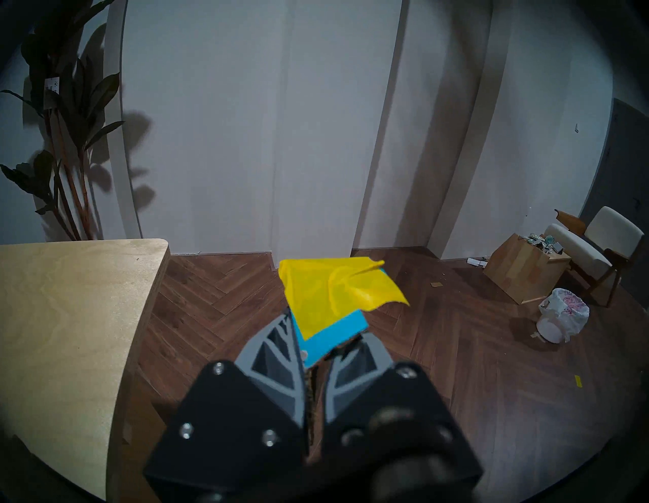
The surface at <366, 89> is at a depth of 111.6 cm.
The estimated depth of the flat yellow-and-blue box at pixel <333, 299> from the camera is 10.3 cm.
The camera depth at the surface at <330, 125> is 116.6 cm.
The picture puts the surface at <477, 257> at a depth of 201.8 cm.
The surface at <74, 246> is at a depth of 25.0 cm.
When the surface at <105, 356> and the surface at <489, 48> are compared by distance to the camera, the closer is the surface at <105, 356>.
